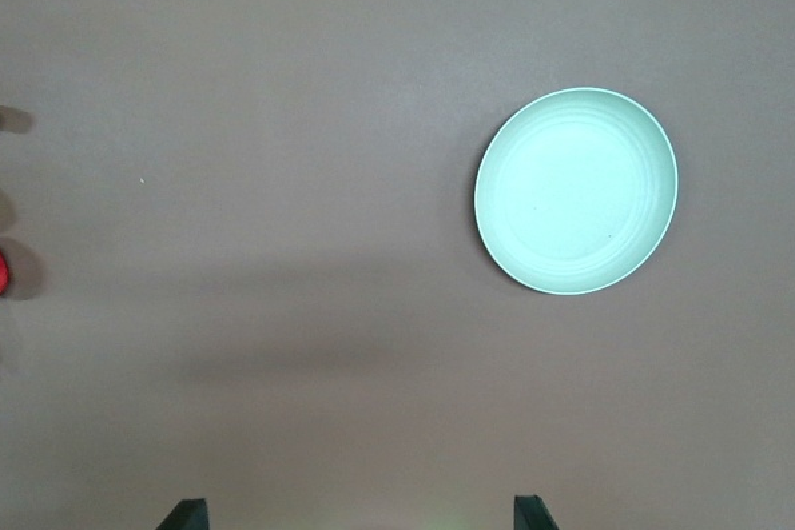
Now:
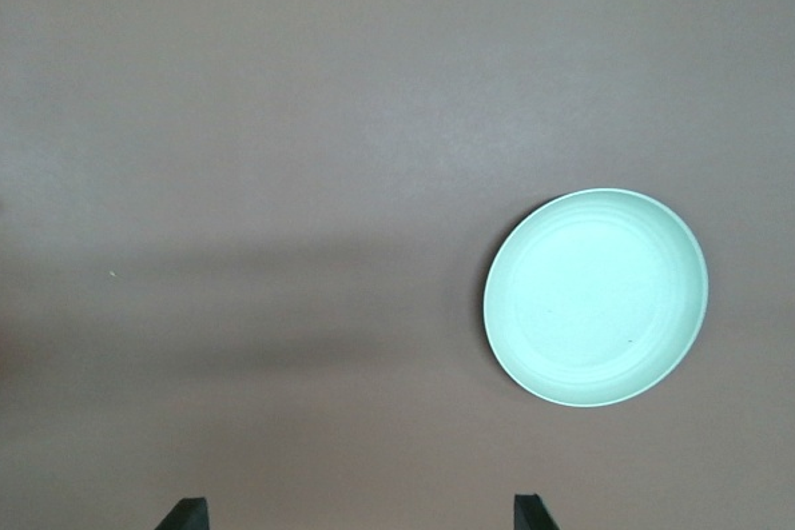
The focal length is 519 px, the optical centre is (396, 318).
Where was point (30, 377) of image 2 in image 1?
[75, 283]
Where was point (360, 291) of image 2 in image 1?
[365, 194]
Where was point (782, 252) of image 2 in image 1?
[747, 146]
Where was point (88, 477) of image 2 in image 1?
[128, 375]
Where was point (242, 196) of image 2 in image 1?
[258, 109]
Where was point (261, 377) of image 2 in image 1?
[279, 276]
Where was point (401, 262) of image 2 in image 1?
[401, 165]
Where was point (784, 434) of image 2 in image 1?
[755, 320]
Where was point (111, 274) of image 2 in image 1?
[144, 185]
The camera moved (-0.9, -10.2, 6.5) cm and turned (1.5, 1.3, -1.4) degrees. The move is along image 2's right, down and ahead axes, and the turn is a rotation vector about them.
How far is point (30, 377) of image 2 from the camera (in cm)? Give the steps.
Same point in image 1: (75, 283)
Lens distortion: small
Without the rotation = (75, 283) rotated by (-1.5, -1.3, 1.4) degrees = (60, 288)
Parallax in y = 288 - 377 = -89 px
Pixels from centre = 288 - 318 = -30 px
Depth = (focal length * move down - pixels from centre * move ahead) / parallax = (519 * (-10.2) - (-30) * 6.5) / (-89) = (-5293.8 - (-195)) / (-89) = -5098.8 / (-89) = 57.3 cm
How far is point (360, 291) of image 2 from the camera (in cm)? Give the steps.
Same point in image 1: (365, 194)
Lens distortion: small
Without the rotation = (365, 194) rotated by (-1.5, -1.3, 1.4) degrees = (356, 207)
Parallax in y = 207 - 291 = -84 px
Pixels from centre = 207 - 318 = -111 px
Depth = (focal length * move down - pixels from centre * move ahead) / parallax = (519 * (-10.2) - (-111) * 6.5) / (-84) = (-5293.8 - (-721.5)) / (-84) = -4572.3 / (-84) = 54.4 cm
